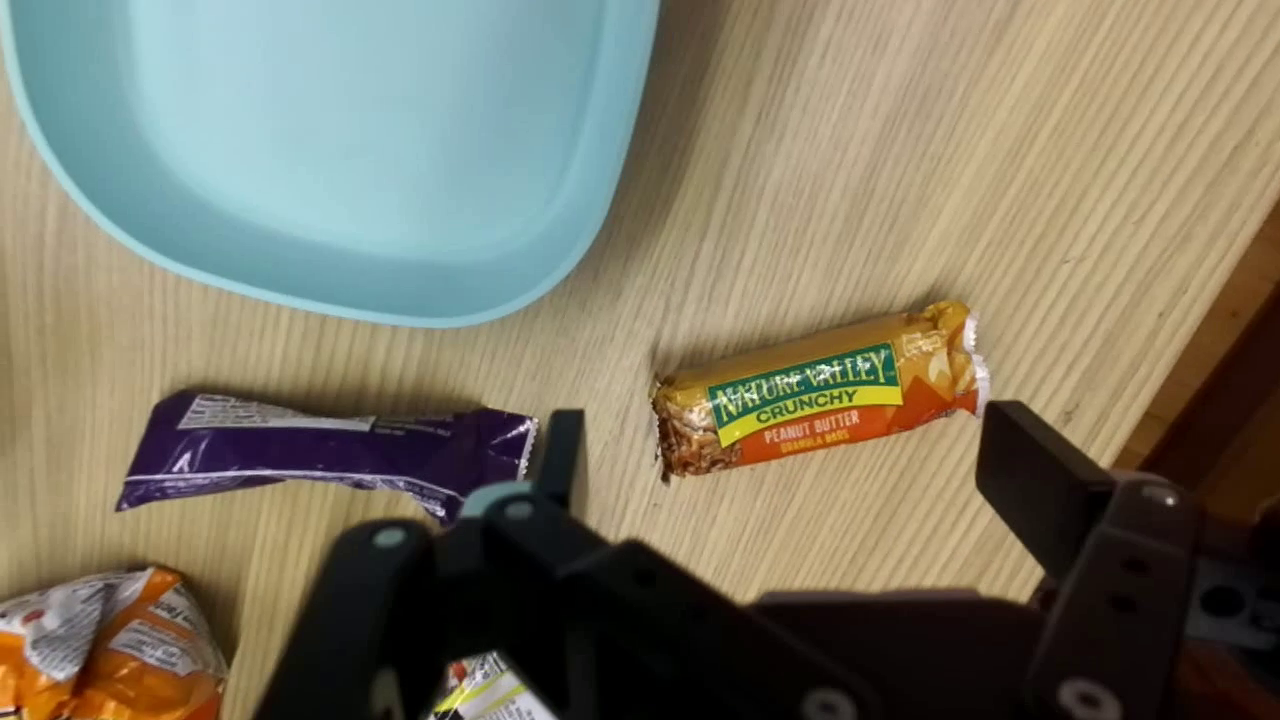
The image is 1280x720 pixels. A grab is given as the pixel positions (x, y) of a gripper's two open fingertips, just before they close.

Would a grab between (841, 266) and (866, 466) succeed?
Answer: Yes

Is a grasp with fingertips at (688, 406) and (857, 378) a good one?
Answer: No

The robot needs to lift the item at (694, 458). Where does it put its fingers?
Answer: [[725, 320], [866, 446]]

